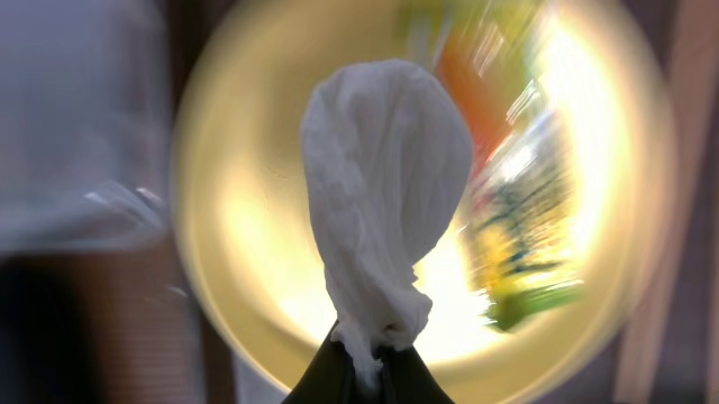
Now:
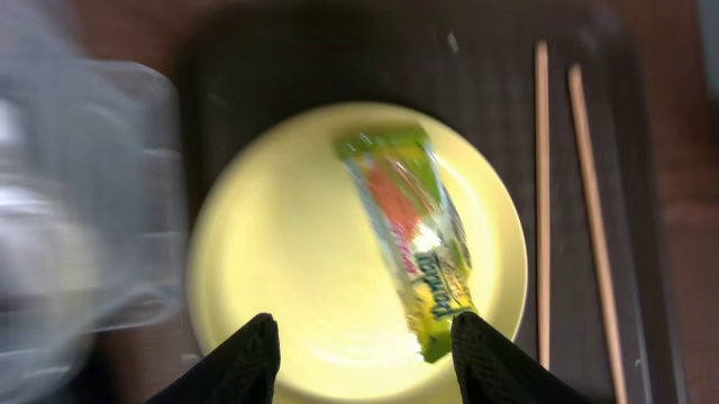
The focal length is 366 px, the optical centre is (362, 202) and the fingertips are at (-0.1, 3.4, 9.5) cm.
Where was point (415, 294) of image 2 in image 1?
[486, 240]
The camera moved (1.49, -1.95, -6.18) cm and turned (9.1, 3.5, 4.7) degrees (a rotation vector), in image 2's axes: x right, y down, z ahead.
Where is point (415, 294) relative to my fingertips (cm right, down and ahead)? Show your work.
Same point in image 1: (486, 240)
Lens distortion: small
With the camera's turn undone = (486, 240) rotated by (-9.1, -3.5, -4.7) degrees = (470, 289)
Shift in x = 470 - 415 = 55 px
Pixels from centre = 470 - 362 = 108 px
Depth = (focal length * move right - pixels from centre * move ahead) / shift = (366 * 1.49 - 108 * (-6.18)) / 55 = (545.34 - (-667.44)) / 55 = 1212.78 / 55 = 22.1 cm
Right of the camera = (x - centre x) * depth / focal length = (415 - 362) * 22.1 / 366 = 3.2 cm
Down from the camera = (y - centre y) * depth / focal length = (294 - 202) * 22.1 / 366 = 5.6 cm
Offset = (right, down, depth) - fingertips = (3.2, 5.6, 22.1) - (-0.1, 3.4, 9.5) = (3.3, 2.2, 12.6) cm
Would closing now pinch that exact spot? no
